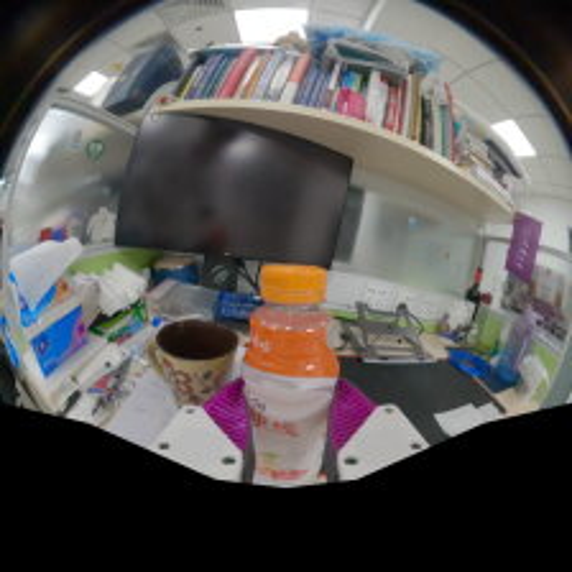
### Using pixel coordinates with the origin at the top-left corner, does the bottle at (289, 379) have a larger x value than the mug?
yes

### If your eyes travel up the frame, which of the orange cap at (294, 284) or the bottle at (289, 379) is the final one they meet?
the orange cap

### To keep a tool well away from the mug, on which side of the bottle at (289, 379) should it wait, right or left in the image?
right

